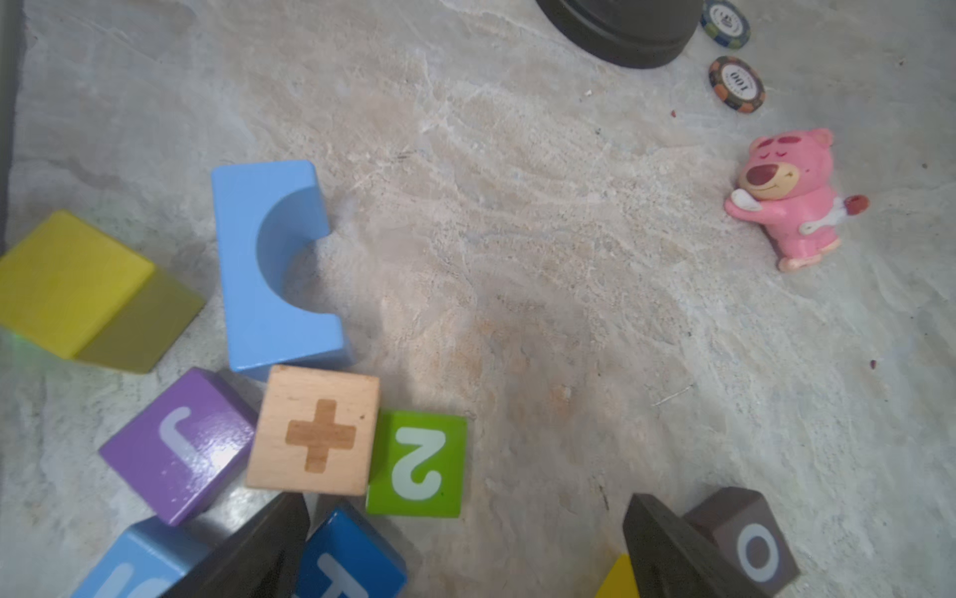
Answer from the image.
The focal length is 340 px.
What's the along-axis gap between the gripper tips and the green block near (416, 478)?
Approximately 0.9 cm.
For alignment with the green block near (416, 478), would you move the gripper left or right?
From what I can see, left.
